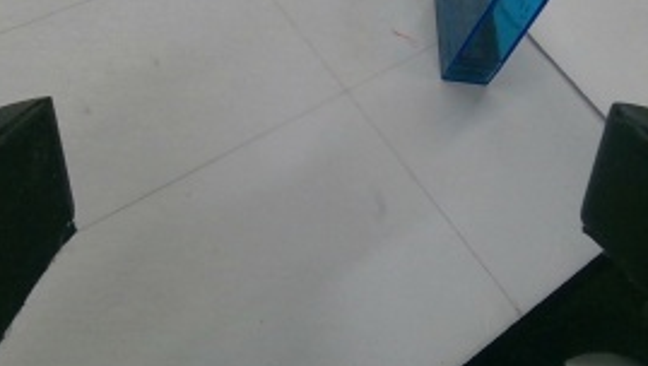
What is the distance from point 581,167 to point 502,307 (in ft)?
0.238

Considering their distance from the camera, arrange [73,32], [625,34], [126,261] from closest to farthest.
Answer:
[126,261] → [73,32] → [625,34]

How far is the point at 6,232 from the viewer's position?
0.071 m

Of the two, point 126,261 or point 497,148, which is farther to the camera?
point 497,148

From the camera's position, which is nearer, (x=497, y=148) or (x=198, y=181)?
(x=198, y=181)

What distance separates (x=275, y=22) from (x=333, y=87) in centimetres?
4.0

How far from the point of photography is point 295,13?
22.7cm

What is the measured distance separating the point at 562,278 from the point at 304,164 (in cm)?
10.3

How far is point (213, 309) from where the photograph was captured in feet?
0.555

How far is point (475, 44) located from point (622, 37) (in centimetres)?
9.8

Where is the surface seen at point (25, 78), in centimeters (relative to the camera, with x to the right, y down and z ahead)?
(-11.4, -4.0, 19.1)

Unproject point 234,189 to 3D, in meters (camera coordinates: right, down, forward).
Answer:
(-0.033, 0.002, 0.188)

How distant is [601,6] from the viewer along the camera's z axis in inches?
10.30

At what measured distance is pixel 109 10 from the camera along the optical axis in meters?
0.210

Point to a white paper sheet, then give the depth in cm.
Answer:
[622,10], 26.3 cm

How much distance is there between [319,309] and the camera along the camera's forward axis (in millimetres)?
176

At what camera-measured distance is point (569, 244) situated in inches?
8.01

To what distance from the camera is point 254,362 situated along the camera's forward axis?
6.49 inches
